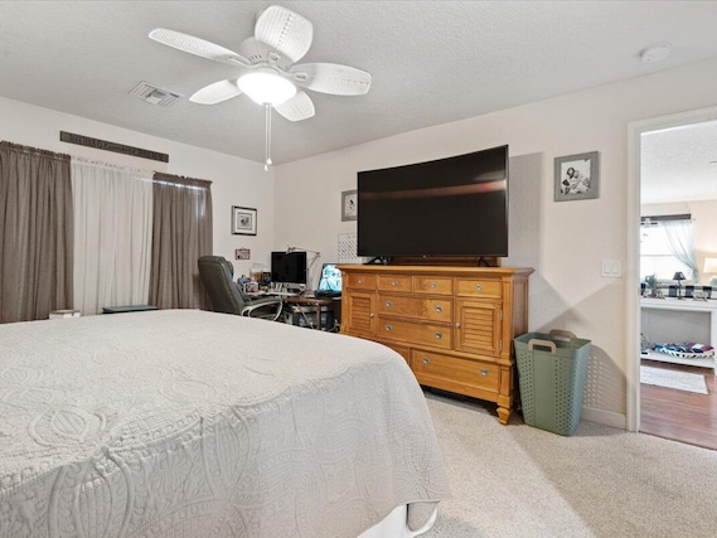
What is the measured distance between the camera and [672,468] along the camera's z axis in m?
2.02

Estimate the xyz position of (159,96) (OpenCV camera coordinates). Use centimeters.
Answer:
(-159, -138, 294)

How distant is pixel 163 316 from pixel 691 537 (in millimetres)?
2731

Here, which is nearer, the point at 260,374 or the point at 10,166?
the point at 260,374

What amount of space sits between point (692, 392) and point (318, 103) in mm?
4173

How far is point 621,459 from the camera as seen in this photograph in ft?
6.95

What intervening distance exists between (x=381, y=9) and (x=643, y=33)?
148 cm

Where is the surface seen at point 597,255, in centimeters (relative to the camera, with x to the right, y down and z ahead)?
(176, -10, 265)

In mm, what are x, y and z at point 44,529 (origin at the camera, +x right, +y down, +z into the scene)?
(-480, 399, 565)

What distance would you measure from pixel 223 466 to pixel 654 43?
2.97 meters

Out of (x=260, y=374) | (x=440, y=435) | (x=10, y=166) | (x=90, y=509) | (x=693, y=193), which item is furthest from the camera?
(x=693, y=193)

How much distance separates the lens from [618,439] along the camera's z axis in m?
2.38

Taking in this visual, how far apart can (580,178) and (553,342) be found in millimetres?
1245

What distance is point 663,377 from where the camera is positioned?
3711 mm

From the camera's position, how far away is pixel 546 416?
2452 mm

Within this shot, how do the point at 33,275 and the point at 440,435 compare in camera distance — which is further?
the point at 33,275

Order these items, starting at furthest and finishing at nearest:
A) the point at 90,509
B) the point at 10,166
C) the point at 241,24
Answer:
1. the point at 10,166
2. the point at 241,24
3. the point at 90,509

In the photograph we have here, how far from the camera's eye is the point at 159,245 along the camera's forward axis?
3900mm

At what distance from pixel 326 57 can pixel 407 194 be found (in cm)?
137

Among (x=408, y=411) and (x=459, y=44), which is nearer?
(x=408, y=411)

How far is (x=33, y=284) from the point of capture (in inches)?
123

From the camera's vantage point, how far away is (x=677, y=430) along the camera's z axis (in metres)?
2.48

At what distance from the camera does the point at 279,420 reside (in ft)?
3.04
